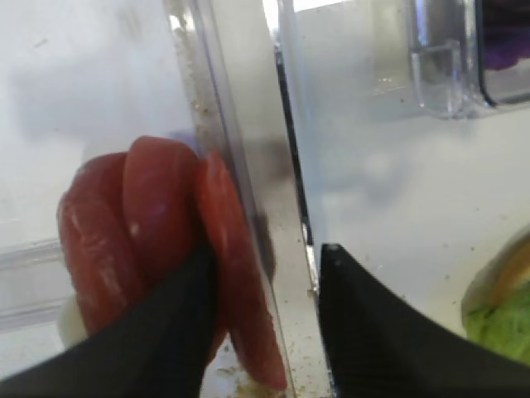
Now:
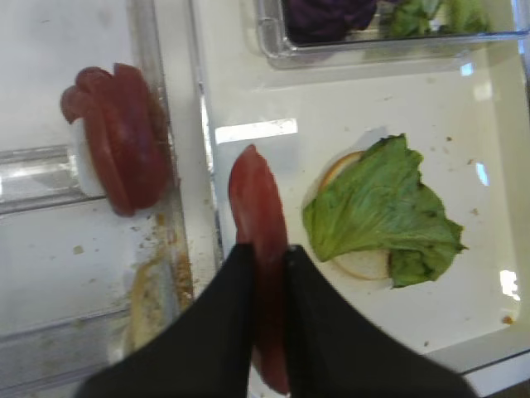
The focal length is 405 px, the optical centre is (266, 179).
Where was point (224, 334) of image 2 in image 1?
on the gripper
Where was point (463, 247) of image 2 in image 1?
out of view
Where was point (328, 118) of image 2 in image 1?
out of view
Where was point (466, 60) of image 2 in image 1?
out of view
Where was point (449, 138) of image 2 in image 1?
out of view
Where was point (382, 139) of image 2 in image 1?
out of view
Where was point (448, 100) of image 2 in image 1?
out of view
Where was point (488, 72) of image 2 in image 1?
out of view
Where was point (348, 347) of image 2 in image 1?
on the gripper
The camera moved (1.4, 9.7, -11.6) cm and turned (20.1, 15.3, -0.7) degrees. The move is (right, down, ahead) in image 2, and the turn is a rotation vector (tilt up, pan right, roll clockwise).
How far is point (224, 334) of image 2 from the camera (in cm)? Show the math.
Match in image 1: it moves with the camera, so can't triangulate
Depth by eye ≈ 7.1 cm
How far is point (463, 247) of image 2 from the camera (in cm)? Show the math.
Match in image 1: out of view, so can't triangulate
Depth by eye ≈ 26.7 cm
